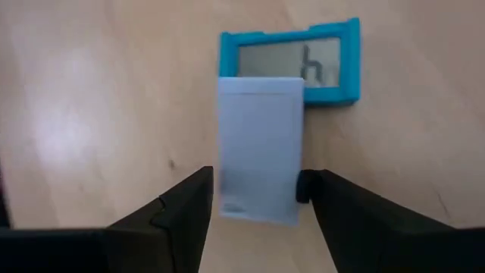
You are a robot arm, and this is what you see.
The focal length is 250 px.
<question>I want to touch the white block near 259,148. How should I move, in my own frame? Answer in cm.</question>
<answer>In the end effector's own frame, reaching the white block near 259,148 takes a move of 0.3 cm to the left, 1.4 cm up and 0.0 cm back.</answer>
